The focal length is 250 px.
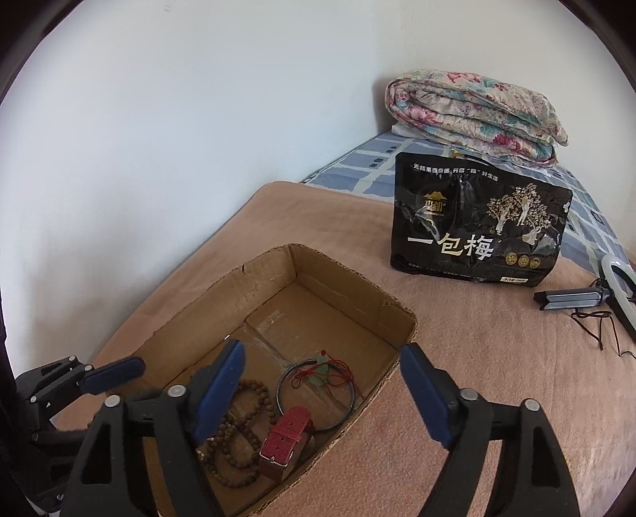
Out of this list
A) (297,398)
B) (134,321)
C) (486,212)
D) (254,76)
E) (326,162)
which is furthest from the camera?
(326,162)

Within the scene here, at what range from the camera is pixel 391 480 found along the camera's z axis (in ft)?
0.463

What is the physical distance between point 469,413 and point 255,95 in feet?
1.734

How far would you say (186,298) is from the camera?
1.009ft

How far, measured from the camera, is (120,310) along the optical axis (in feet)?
0.949

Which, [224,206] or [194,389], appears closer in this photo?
[194,389]

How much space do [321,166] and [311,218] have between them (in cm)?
30.9

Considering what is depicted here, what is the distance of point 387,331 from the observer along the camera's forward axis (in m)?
0.224

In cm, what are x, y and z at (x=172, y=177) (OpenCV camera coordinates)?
(-22.7, -15.3, 30.7)

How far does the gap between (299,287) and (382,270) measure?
0.109 meters

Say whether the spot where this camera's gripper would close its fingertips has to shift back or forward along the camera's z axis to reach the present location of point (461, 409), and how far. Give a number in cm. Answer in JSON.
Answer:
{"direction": "back", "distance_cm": 6.4}

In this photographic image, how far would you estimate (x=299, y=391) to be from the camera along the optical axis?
205mm

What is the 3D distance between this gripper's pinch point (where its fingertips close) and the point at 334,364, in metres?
0.101

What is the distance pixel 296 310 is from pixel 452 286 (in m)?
0.195

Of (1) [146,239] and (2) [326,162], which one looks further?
(2) [326,162]

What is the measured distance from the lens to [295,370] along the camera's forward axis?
21.9 centimetres

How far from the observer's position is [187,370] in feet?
0.731

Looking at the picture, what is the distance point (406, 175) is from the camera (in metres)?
0.230

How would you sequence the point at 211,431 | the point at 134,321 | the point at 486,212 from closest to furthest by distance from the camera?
the point at 211,431, the point at 486,212, the point at 134,321

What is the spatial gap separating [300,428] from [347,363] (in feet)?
0.302

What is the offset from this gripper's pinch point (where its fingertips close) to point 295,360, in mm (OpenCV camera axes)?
(-24, 45, 97)

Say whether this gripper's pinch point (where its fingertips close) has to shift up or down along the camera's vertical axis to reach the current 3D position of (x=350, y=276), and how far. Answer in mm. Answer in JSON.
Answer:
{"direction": "up", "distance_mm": 37}

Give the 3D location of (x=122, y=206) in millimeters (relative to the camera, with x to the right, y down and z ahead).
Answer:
(-278, -99, 252)

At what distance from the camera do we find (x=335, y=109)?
0.586 m

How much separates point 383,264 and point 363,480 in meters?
0.253

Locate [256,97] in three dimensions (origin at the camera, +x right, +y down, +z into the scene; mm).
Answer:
(-122, -347, 371)

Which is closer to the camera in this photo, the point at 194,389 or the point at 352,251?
the point at 194,389
